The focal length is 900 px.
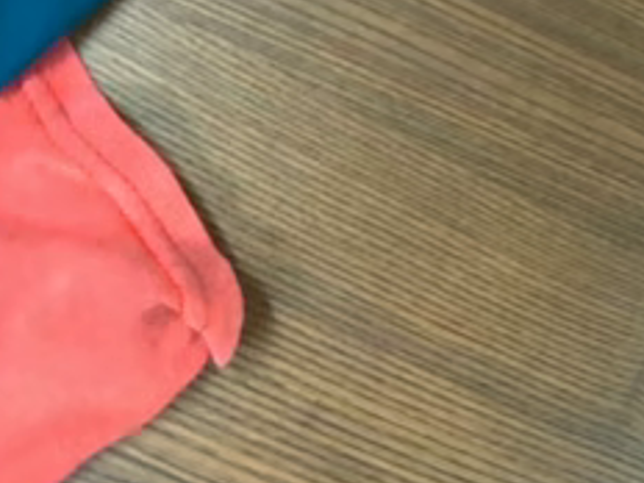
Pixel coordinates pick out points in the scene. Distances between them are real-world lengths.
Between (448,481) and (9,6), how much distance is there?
15.2 cm

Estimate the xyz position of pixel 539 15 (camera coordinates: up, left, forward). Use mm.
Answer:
(60, -58, 233)

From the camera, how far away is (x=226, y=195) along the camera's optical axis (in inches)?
8.94

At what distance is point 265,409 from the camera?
0.227 m

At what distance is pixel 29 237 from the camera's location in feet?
0.690

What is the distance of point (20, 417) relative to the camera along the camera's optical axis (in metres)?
0.218

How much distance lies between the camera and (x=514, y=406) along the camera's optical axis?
23.0 cm

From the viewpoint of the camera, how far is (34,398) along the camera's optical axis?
0.714 ft

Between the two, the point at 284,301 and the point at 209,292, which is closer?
the point at 209,292

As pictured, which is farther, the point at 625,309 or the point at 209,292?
the point at 625,309

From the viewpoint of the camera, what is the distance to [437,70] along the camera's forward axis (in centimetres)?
23.1

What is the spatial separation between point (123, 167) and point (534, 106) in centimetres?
10.2

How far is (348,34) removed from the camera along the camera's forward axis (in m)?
0.230

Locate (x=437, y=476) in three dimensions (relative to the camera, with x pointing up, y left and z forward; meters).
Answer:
(-0.060, -0.030, 0.229)

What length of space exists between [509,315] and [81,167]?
0.108 m

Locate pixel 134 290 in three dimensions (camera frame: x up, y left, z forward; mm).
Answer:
(-10, 38, 203)

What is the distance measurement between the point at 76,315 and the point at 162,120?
5.1 cm

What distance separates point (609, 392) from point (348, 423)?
0.069m

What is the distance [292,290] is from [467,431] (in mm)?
57

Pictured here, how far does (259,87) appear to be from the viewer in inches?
8.98
